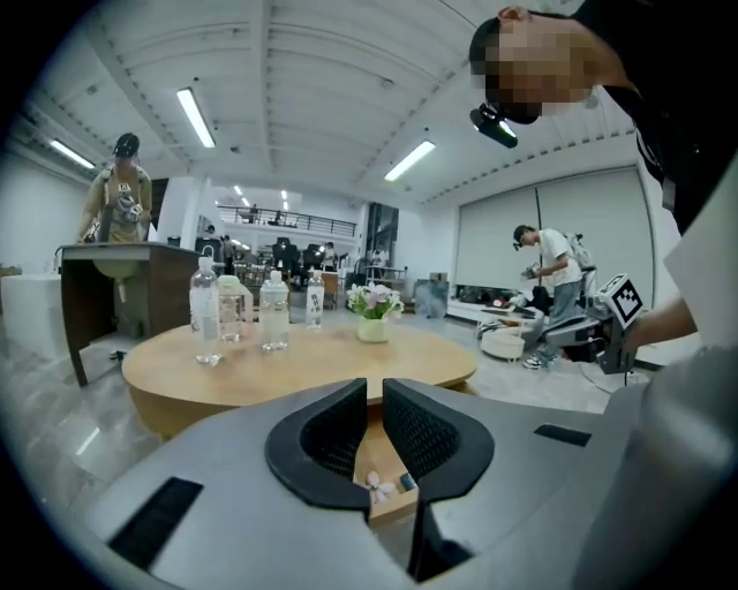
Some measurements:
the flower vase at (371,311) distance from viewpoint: 567 millimetres
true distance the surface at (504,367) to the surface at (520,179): 3012 millimetres
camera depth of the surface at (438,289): 3518 millimetres
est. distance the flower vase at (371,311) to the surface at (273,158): 3831 millimetres
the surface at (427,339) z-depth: 629 millimetres
